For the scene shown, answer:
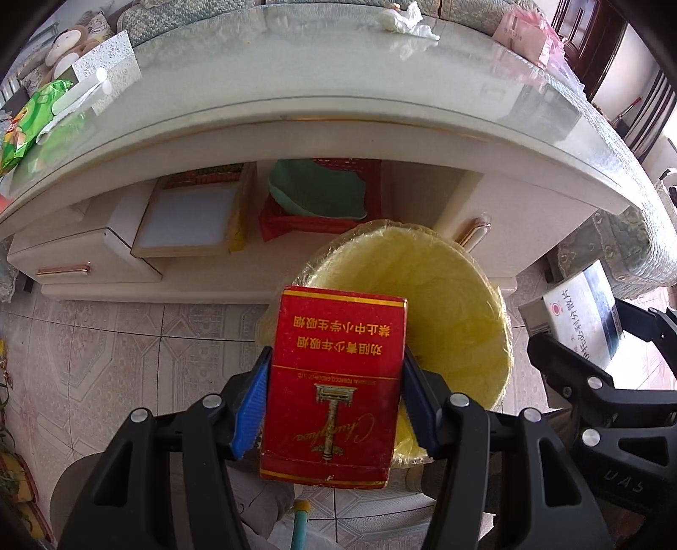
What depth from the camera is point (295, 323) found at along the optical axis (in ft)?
0.351

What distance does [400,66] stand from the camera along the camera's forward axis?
14.6 cm

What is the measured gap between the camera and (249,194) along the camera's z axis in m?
0.436

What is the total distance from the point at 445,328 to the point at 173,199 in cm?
50.5

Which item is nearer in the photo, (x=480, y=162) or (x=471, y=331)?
(x=480, y=162)

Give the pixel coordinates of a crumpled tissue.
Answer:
(405,21)

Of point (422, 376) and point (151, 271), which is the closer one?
point (422, 376)

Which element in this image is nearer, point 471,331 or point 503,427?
point 503,427

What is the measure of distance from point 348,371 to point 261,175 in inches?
19.99

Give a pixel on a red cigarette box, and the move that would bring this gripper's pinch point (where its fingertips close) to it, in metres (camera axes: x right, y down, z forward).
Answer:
(334, 380), offset (0.000, 0.004, -0.031)

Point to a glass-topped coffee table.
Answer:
[338,93]

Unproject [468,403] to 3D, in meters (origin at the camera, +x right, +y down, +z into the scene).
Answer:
(0.044, 0.039, 0.071)

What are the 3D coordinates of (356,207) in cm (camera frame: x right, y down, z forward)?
(4.1, -14.7, 47.9)

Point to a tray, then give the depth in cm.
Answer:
[190,220], 36.9 cm

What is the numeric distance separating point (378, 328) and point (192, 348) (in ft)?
1.764

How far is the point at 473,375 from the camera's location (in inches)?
11.10

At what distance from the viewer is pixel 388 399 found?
3.83 inches

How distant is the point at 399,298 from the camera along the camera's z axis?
0.110 m

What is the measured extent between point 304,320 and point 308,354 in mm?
14

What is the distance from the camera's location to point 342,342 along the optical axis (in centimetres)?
10.5

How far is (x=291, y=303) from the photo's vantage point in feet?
0.359

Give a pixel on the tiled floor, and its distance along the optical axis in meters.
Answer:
(126,338), 0.497 meters

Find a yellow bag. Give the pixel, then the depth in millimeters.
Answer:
(448, 296), 328 millimeters
